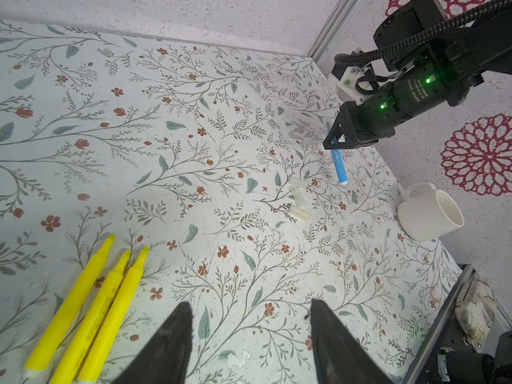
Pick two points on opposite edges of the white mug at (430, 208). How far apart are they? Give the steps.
True size ≈ 12.9 cm
Edges: (400, 222), (452, 199)
Size in the image = sqrt((452 - 400)^2 + (222 - 199)^2) = 57 px
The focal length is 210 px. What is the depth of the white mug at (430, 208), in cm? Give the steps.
Distance from the camera = focal length * true size / size in the image = 210 * 12.9 / 57 = 47.5 cm
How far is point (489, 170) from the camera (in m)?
0.505
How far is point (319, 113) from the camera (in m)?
0.552
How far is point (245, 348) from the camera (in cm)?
25.4
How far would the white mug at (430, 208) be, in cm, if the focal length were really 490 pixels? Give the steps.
Distance from the camera = focal length * true size / size in the image = 490 * 12.9 / 57 = 110.9 cm
